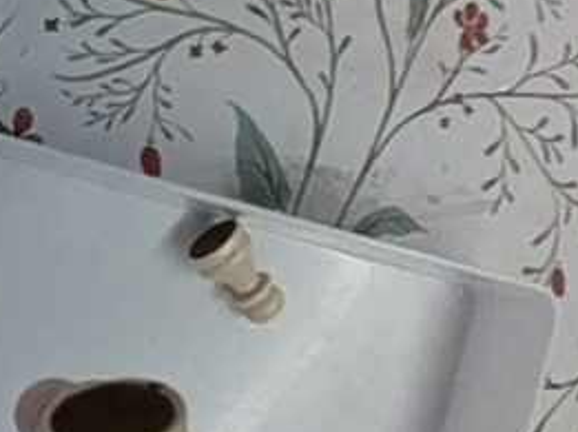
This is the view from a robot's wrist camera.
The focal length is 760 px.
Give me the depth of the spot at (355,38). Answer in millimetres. 218 millimetres
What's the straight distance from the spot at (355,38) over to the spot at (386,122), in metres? 0.026 metres
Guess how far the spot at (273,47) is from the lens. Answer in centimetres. 20.7 centimetres
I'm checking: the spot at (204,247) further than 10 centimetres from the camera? yes
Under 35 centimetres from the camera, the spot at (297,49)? yes
